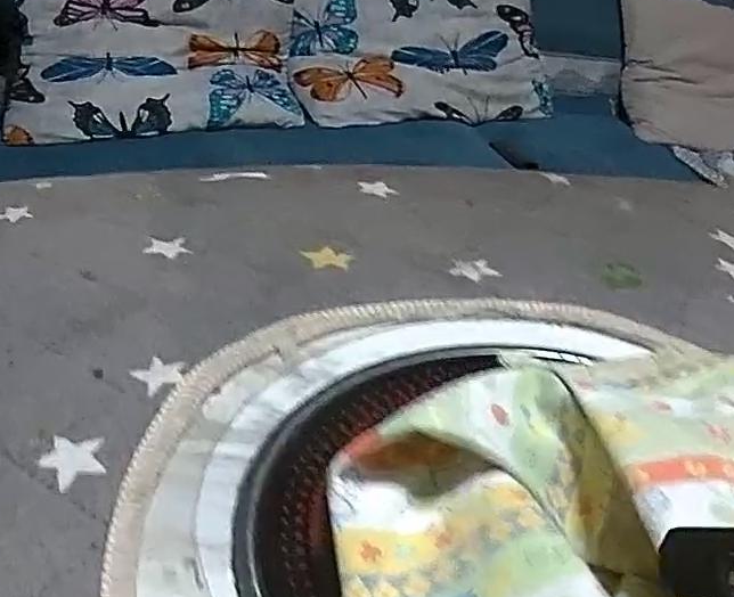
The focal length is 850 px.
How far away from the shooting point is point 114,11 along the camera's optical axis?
67.35 inches

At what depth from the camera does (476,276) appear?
43.5cm

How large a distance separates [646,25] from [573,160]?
0.582 meters

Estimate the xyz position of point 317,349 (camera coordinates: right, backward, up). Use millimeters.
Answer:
(-21, -363, -22)

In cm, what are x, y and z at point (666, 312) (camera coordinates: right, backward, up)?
(15.6, -42.6, -0.1)

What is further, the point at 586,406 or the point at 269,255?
the point at 269,255

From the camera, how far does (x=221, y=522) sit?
268 millimetres

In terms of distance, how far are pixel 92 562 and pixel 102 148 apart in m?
1.416

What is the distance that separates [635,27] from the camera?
6.618 ft

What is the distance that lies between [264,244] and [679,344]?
217 mm

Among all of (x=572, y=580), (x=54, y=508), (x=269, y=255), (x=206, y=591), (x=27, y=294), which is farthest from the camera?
(x=269, y=255)

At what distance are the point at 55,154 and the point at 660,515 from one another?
148.8 centimetres

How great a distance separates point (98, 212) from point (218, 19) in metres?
1.393

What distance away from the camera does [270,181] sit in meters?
0.531

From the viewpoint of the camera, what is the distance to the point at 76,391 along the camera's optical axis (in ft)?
1.059

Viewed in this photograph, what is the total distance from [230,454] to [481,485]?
98 millimetres

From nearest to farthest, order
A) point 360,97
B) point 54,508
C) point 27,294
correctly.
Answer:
point 54,508
point 27,294
point 360,97

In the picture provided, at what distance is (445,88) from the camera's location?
184.8 cm

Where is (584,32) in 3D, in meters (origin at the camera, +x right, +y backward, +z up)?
(0.546, -2.021, 0.687)

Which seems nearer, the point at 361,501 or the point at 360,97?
the point at 361,501

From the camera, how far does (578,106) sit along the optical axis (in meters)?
2.051

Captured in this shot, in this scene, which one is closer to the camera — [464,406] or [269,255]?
[464,406]

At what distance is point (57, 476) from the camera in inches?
10.93
